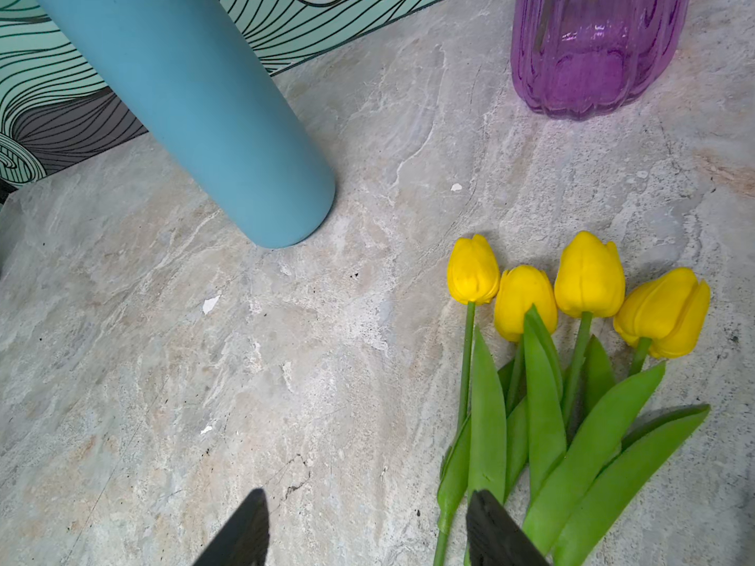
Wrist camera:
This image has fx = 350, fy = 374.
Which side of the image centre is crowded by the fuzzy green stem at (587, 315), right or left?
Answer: Right.
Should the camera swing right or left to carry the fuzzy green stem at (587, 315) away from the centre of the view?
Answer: Left.
